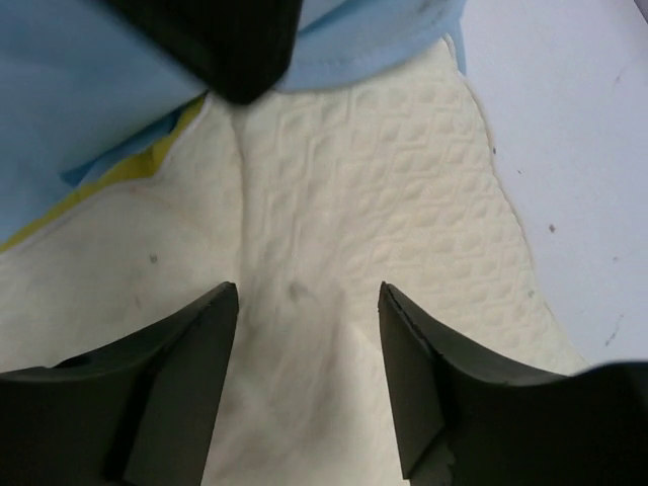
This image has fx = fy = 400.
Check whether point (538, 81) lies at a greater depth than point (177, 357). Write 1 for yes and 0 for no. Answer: 1
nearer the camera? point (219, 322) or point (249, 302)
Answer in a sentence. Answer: Comparing how far point (219, 322) and point (249, 302) are from the camera, the nearer is point (219, 322).
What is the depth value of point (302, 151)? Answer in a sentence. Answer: Point (302, 151) appears at a camera distance of 17.1 centimetres.
